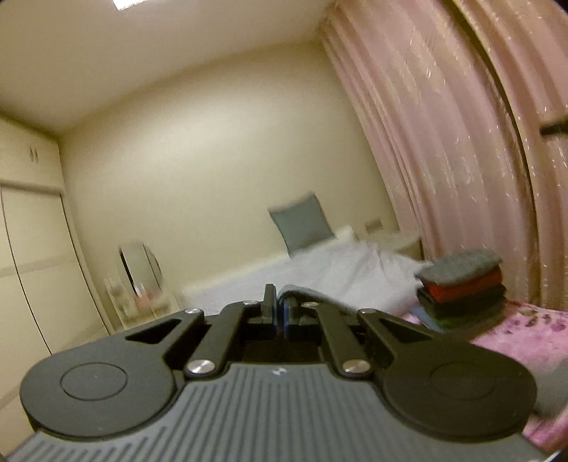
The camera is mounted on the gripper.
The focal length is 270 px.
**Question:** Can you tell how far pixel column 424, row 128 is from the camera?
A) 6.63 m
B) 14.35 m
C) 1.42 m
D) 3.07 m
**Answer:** C

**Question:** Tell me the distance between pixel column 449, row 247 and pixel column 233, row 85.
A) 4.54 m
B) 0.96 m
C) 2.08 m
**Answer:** C

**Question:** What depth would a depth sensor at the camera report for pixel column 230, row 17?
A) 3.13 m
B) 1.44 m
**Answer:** B

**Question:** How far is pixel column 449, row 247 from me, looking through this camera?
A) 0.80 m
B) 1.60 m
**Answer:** B

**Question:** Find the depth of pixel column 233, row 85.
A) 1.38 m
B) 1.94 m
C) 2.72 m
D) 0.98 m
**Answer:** B

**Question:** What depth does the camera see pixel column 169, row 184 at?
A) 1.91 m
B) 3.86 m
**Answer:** A

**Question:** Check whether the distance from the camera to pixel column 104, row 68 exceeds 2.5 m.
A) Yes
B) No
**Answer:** B

